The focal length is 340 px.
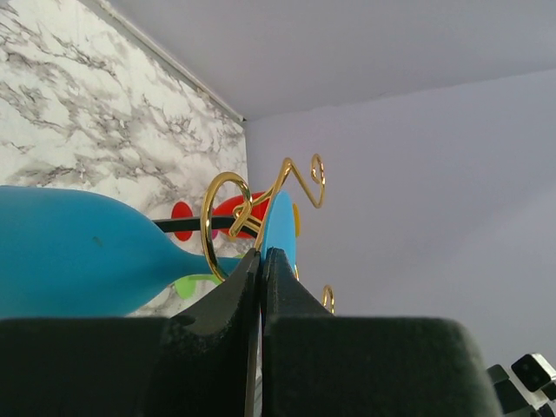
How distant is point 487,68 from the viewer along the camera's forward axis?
80.4 cm

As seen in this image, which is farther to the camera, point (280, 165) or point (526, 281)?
point (280, 165)

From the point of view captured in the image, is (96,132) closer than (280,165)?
Yes

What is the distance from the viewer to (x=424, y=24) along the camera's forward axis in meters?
0.624

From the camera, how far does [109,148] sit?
474 millimetres

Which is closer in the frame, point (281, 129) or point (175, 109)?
point (175, 109)

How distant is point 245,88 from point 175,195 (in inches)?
14.33

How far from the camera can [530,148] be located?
0.825 meters

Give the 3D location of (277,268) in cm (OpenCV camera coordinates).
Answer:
(-0.1, 1.9, 11.6)

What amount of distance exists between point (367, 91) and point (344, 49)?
224 mm

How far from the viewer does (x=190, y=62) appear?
699 mm

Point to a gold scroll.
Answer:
(208, 228)

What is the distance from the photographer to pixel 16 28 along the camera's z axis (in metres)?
0.361

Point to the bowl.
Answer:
[78, 252]

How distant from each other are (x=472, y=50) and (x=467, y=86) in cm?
17.1

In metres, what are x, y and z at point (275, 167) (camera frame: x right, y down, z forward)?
(-0.016, -0.137, 1.019)

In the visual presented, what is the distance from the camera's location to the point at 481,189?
0.851m

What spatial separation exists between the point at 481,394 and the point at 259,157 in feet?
3.365

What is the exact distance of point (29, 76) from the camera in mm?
370
